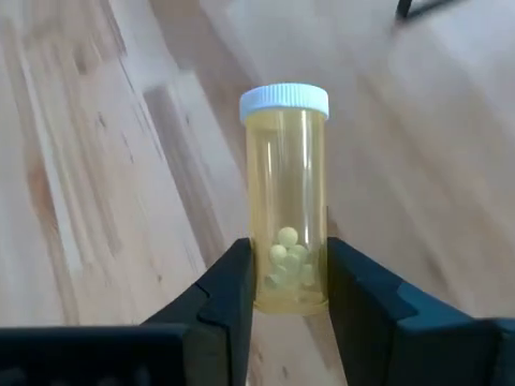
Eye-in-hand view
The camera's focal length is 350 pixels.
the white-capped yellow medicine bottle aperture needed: 2.3 centimeters
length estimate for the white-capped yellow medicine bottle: 6.6 centimeters
